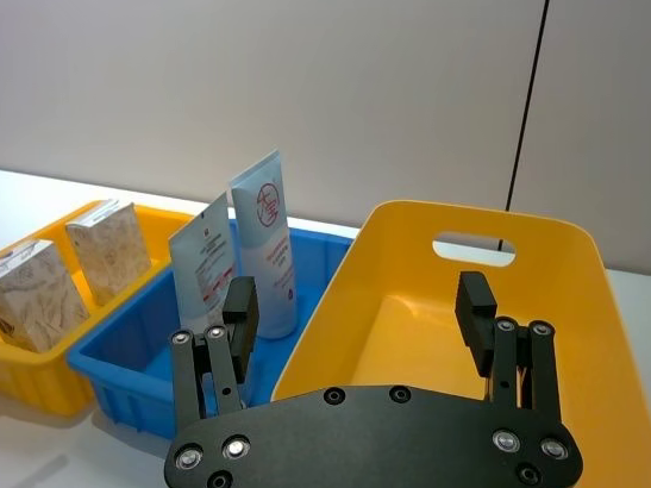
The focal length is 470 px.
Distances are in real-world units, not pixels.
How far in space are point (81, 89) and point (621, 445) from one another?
76.8 cm

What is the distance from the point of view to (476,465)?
0.338ft

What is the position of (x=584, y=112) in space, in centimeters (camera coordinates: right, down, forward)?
(27.5, -14.0, 48.2)

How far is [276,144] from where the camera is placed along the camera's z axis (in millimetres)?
633

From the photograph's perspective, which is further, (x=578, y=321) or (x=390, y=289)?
(x=390, y=289)

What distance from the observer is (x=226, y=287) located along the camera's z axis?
34.5cm

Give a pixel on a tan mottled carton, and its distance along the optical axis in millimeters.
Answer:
[108, 249], 472 millimeters

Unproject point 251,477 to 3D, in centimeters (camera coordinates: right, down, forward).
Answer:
(-1.6, 5.2, 10.5)

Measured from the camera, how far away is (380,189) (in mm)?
617

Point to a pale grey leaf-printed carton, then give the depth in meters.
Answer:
(31, 295), 0.384 meters

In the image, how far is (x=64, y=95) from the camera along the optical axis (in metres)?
0.712

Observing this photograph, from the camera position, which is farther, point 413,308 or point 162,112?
point 162,112

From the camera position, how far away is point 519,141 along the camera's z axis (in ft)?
1.715

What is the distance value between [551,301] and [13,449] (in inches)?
18.53

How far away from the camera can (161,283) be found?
0.434 meters

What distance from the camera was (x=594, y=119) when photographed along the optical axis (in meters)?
0.483

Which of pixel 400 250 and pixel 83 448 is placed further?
pixel 400 250

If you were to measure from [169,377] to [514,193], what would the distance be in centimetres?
43.2

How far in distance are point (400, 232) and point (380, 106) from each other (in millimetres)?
175
